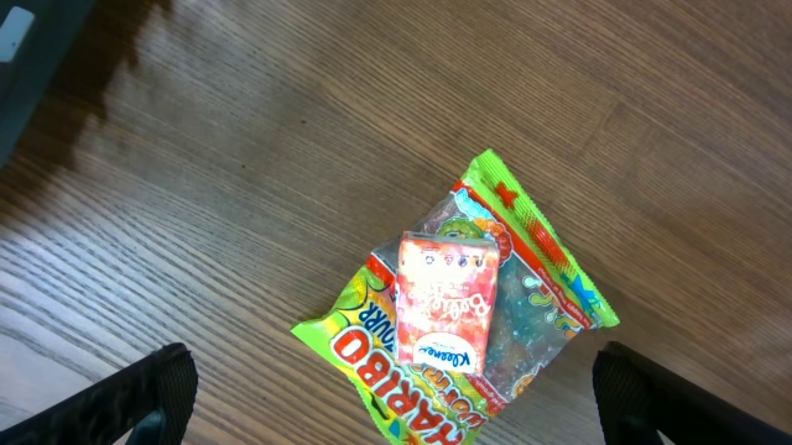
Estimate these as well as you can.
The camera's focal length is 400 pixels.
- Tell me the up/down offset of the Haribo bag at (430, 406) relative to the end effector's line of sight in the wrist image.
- down: 13.9 centimetres
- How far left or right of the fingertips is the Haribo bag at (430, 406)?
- right: 2.1 centimetres
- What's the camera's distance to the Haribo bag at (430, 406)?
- 24.8 centimetres
